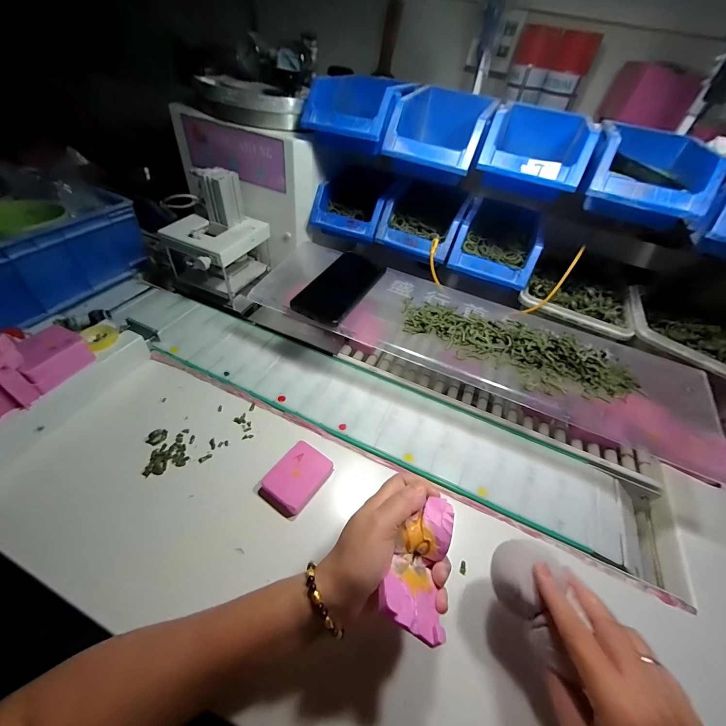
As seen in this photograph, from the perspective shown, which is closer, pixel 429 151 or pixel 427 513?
pixel 427 513

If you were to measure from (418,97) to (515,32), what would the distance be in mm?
316

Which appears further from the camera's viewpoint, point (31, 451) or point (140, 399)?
point (140, 399)

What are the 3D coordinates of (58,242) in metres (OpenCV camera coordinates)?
(-0.448, -0.177, 0.480)

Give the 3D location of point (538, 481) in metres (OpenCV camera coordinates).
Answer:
(0.220, 0.149, 0.407)

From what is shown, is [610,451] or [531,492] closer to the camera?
[531,492]

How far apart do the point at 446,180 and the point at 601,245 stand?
0.962 ft

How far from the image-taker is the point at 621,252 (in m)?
0.56

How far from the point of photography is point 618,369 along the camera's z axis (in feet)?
1.37

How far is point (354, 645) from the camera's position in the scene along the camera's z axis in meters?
0.28

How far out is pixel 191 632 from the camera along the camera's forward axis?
0.23 metres

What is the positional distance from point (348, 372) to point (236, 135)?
1.371 feet

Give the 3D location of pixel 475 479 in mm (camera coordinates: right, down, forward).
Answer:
(140, 145, 405)

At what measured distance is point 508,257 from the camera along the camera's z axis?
0.51 m

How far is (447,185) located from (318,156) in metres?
0.25

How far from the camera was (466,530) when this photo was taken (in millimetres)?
368

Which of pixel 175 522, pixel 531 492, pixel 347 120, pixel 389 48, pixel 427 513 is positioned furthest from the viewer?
pixel 389 48

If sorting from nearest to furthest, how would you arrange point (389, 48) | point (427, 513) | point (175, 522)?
point (427, 513) → point (175, 522) → point (389, 48)

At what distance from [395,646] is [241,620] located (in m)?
0.14

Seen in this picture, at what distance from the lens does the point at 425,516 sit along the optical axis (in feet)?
0.92

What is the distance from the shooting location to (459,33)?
67.7 centimetres

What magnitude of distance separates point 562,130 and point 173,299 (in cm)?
67.1

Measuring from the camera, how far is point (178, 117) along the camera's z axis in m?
0.53
